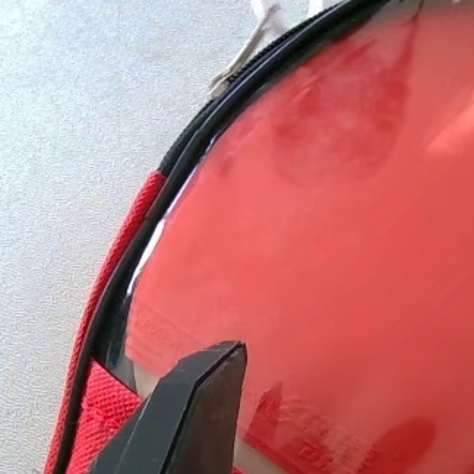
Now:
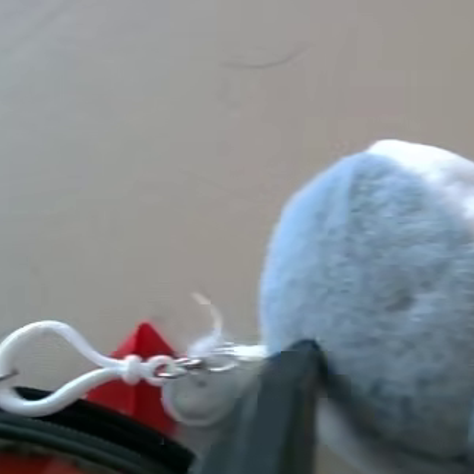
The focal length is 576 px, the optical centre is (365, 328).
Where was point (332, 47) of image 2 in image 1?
out of view
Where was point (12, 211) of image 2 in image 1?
out of view
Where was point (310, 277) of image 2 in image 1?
out of view
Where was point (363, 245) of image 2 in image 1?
out of view
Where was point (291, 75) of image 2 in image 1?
out of view
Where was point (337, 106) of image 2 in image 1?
out of view
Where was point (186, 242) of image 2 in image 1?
out of view
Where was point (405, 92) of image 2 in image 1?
out of view
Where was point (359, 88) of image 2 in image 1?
out of view
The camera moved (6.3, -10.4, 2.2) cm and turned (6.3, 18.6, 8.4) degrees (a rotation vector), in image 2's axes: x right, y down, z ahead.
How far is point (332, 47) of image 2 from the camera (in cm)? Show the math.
Match in image 1: out of view, so can't triangulate
Depth by eye ≈ 24.0 cm
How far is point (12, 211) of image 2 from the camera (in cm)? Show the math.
Match in image 1: out of view, so can't triangulate
Depth by eye ≈ 19.9 cm
